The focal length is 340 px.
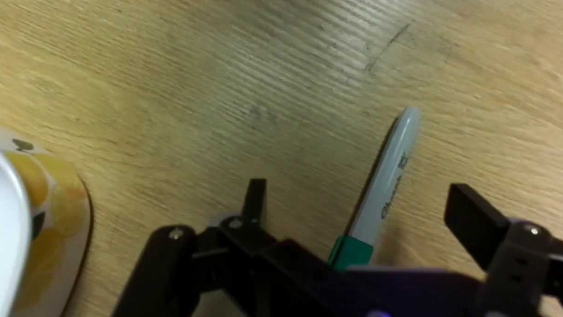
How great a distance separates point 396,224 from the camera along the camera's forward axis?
20.8 cm

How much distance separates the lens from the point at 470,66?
0.219m

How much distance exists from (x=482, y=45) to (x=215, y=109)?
17.8 centimetres

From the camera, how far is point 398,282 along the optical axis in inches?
3.58

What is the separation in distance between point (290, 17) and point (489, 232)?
0.551 feet

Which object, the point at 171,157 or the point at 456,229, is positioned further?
the point at 171,157

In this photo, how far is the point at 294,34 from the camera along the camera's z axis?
0.717 feet

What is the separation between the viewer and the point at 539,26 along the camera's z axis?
8.76 inches

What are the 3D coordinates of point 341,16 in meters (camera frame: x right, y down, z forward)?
(0.039, -0.092, 0.220)

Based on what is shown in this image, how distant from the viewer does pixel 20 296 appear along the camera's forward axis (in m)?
0.143

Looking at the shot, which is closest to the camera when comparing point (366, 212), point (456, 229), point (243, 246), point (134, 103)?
point (243, 246)

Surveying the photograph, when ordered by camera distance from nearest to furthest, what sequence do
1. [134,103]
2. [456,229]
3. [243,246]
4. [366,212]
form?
[243,246]
[456,229]
[366,212]
[134,103]

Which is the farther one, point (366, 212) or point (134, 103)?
point (134, 103)

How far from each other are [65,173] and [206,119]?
8.3 cm

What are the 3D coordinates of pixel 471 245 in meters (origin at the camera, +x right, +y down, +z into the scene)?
(0.078, 0.036, 0.138)

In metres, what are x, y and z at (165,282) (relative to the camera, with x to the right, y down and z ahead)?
(-0.030, 0.032, 0.087)

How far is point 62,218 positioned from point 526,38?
296mm

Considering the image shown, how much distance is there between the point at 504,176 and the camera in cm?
21.2

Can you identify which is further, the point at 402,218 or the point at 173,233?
the point at 402,218

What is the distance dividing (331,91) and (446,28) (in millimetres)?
88

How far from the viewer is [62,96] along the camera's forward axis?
0.695ft

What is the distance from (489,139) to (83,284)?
0.266 meters

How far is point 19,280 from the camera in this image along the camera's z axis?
14.0 centimetres
